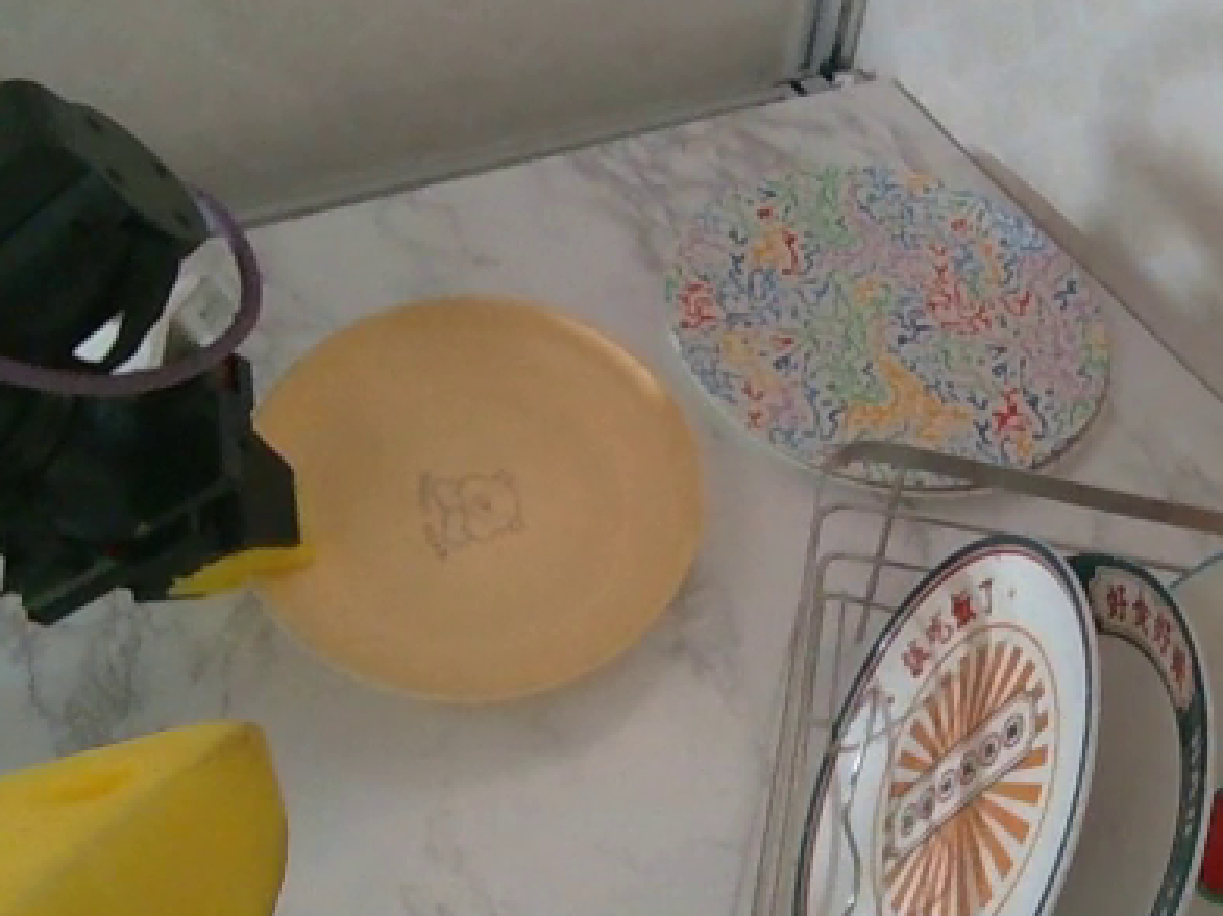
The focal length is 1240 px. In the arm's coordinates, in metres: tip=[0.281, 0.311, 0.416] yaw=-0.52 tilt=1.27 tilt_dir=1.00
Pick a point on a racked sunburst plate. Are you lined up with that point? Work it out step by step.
Racked sunburst plate: at (949, 792)
Where the gripper would land if lowered straight down: below the image
Offset right in the image ~ 0.103 m
Offset up in the image ~ 0.156 m
Image right, in the arm's axes = (cos(yaw), sin(yaw)) = (cos(-0.52), sin(-0.52)) = (0.868, -0.497)
Image up, in the arm's axes = (-sin(yaw), cos(yaw)) = (0.497, 0.868)
Move = offset right * image right + offset up * image up = 0.103 * (0.868, -0.497) + 0.156 * (0.497, 0.868) = (0.167, 0.084) m
Goal = tip + move = (0.281, 0.311) + (0.167, 0.084) = (0.448, 0.395) m
Distance to move = sqrt(0.167**2 + 0.084**2) = 0.187 m
Lined up (within 0.02 m)? 0.187 >= 0.02, so no
